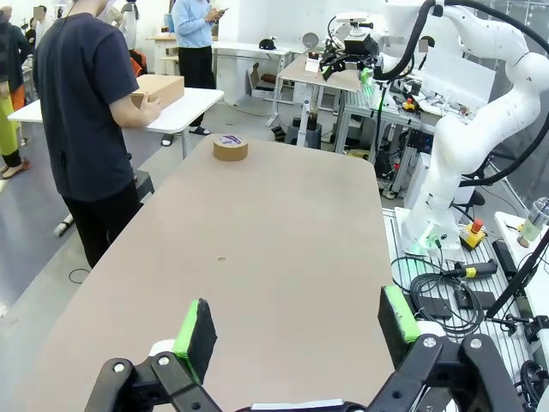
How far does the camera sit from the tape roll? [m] 0.918 m
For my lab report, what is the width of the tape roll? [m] 0.108 m
